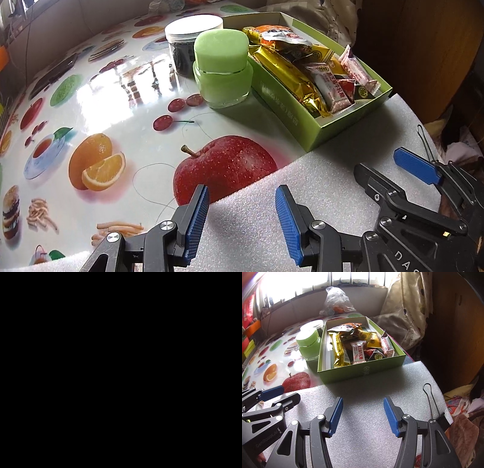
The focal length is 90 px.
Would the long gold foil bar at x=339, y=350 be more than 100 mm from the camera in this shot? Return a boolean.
true
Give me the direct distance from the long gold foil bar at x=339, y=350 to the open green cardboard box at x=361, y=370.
63 mm
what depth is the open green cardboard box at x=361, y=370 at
146 mm
